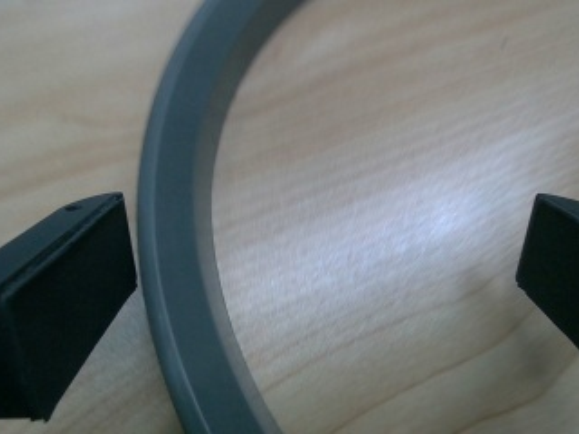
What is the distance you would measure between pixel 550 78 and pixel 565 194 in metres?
0.04

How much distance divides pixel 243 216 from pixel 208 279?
0.03 meters

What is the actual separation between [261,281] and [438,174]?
0.06m

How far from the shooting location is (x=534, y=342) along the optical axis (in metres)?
0.10

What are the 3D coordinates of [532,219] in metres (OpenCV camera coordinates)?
(0.053, 0.001, 0.083)

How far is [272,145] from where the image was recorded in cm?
12.3

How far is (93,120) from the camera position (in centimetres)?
13.0

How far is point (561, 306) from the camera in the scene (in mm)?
77

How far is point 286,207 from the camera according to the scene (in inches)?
4.52

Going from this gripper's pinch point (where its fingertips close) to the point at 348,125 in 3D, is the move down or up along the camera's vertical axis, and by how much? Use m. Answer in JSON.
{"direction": "up", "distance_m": 0.024}

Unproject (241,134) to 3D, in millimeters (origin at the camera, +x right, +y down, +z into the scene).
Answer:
(-15, -26, 125)

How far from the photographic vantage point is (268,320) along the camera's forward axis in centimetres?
10.3

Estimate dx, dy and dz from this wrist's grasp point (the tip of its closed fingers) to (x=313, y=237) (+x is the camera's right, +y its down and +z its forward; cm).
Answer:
(-0.2, 1.1, 0.3)

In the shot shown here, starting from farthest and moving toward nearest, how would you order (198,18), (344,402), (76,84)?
(76,84) → (198,18) → (344,402)

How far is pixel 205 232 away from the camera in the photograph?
103 mm

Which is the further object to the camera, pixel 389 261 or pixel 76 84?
pixel 76 84

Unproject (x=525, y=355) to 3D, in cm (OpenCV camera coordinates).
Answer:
(5.9, 3.5, 9.6)

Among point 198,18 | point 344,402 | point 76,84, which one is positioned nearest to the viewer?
point 344,402

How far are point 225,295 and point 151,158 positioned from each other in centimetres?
4.0

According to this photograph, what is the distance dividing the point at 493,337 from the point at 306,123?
0.266 ft

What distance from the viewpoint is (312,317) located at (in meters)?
0.10

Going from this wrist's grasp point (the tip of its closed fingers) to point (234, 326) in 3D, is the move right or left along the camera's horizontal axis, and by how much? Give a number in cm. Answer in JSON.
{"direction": "left", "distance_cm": 2.3}

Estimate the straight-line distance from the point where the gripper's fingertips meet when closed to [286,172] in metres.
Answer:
0.02

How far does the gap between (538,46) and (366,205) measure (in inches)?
3.46

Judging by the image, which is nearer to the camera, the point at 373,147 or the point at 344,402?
the point at 344,402

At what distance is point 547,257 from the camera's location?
8.0cm

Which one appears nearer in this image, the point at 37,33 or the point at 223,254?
the point at 223,254
